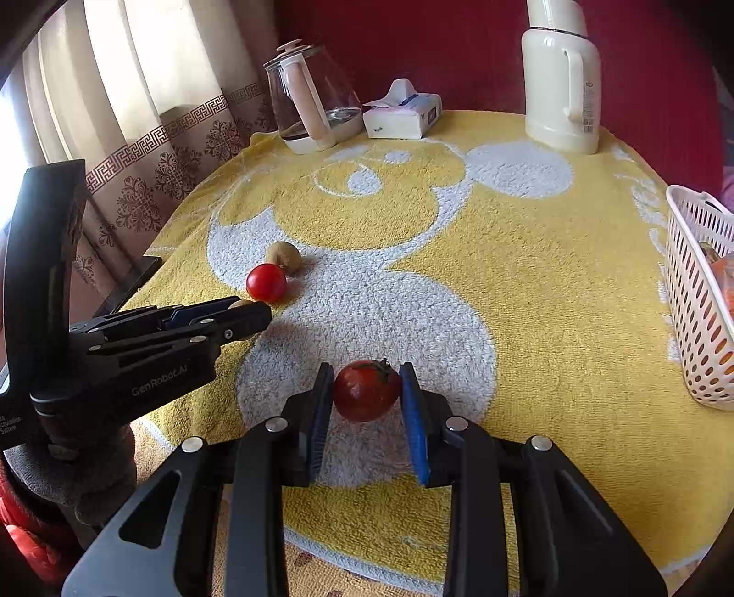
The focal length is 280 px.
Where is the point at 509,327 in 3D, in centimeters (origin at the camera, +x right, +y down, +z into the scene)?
(8.3, 1.5, 14.5)

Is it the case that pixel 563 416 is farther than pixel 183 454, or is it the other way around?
pixel 563 416

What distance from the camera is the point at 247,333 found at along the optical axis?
0.15m

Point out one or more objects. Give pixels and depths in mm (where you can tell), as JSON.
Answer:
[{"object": "tomato", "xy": [365, 391], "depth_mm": 108}, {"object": "towel", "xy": [527, 285], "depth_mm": 160}, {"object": "basket", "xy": [692, 294]}]

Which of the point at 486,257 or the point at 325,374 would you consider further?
the point at 486,257

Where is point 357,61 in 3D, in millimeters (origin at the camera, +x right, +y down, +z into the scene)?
(-23, -848, 731)

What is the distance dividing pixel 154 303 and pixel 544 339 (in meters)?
0.35

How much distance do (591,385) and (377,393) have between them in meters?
0.12

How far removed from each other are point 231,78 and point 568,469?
1.04 m

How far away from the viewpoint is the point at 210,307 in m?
0.17

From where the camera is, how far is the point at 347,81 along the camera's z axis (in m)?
0.38

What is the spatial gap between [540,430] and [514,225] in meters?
0.16

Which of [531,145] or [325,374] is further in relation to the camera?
[531,145]

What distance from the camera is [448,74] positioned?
65.1 cm

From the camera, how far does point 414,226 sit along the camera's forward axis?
0.22 m

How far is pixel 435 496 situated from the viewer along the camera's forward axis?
0.319ft

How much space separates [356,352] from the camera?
161 mm

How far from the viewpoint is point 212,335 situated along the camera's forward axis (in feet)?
0.38
